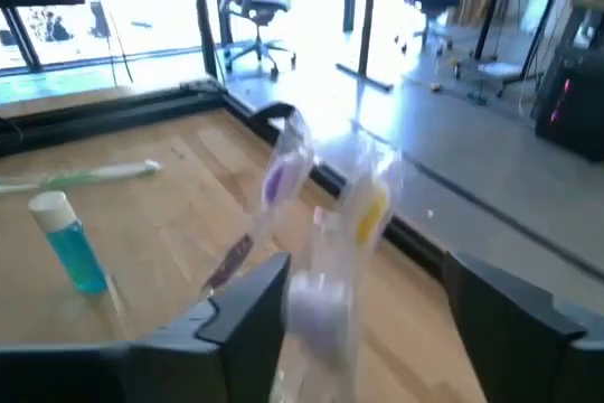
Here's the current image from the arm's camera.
The lateral shift required before the jaws line up with the wrapped toothbrush at (292, 179) is 3.4 centimeters left.
Distance from the claw tips to the small blue bottle at (69, 241) is estimated at 26.9 centimeters.
Measured along the approach axis, the fingertips are short of the wrapped toothbrush at (292, 179) by 7.7 centimeters.
